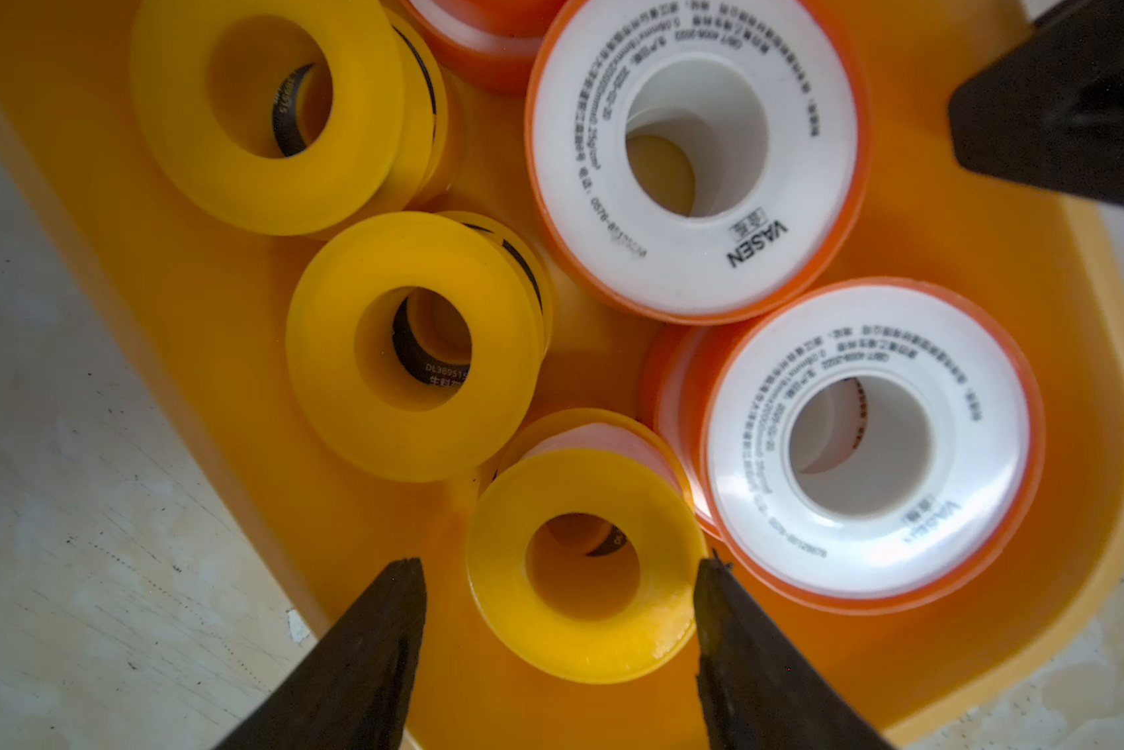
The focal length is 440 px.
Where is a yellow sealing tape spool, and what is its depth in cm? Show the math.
Pixel: (236, 20)
Edges: (131, 95), (403, 95)
Span in pixels = 403 − 131 = 272 px
True span ≈ 5.6 cm
Distance from the camera = focal length × true span ÷ span in pixels = 440 × 5.6 ÷ 272 = 9.1 cm
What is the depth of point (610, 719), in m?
0.110
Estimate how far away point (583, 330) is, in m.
0.140
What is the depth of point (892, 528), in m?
0.099
